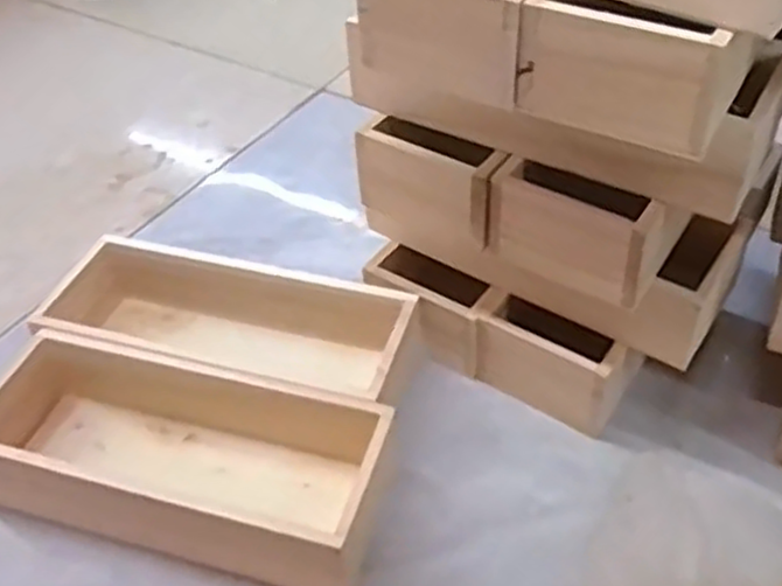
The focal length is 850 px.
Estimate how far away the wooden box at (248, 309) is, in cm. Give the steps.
Edges: (56, 289), (418, 362)
Real span ≈ 27.7 cm
Apparent span = sqrt((418 - 56)^2 + (362 - 289)^2) = 369 px
Distance from the camera = focal length * real span / apparent span = 850 * 27.7 / 369 = 63.8 cm
